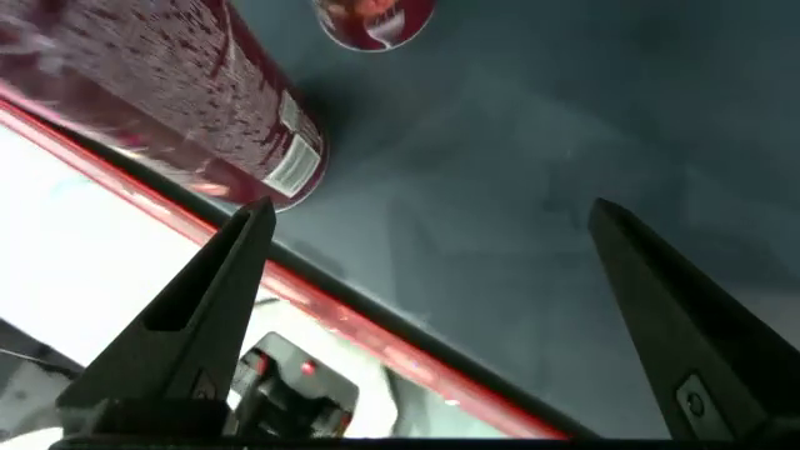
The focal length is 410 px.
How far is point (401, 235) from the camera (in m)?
0.204
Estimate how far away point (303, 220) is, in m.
0.209
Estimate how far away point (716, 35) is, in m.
0.208
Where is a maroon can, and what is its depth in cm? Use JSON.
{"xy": [370, 25], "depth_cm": 19.8}
